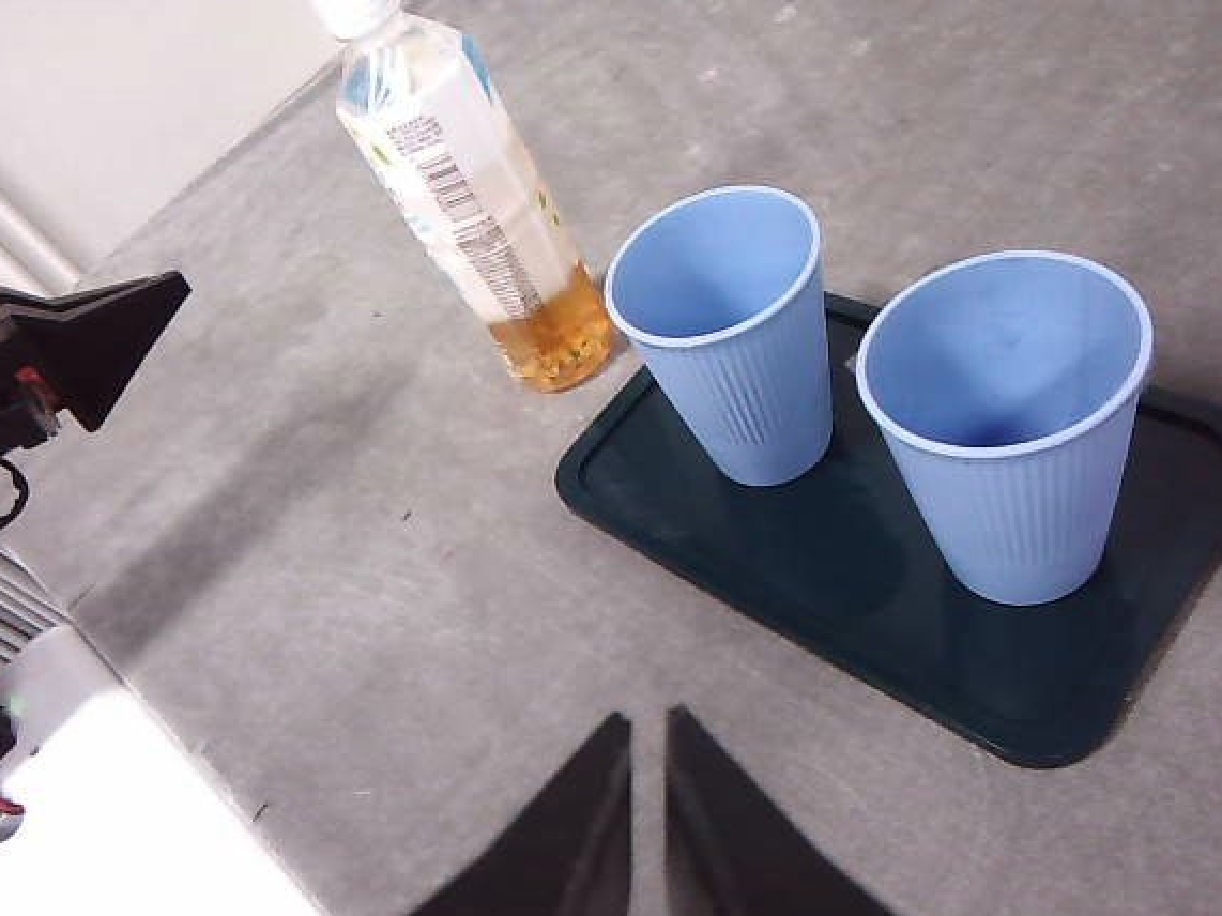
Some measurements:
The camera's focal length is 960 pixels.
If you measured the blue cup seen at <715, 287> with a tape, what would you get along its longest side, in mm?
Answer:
119
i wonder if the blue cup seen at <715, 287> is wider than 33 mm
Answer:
yes
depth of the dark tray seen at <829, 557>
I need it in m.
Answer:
0.395
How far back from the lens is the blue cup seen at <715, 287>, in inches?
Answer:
16.0
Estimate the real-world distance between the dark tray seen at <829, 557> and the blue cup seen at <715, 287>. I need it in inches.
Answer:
4.8
